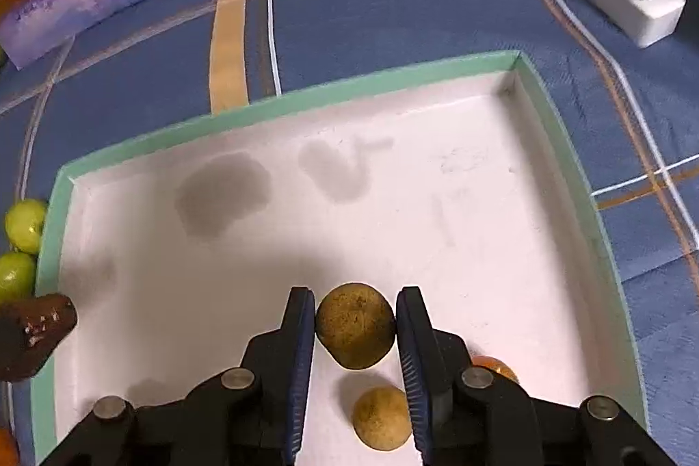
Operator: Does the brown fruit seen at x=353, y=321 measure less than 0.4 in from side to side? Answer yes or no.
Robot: No
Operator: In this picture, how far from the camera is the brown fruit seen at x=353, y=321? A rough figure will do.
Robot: 11 cm
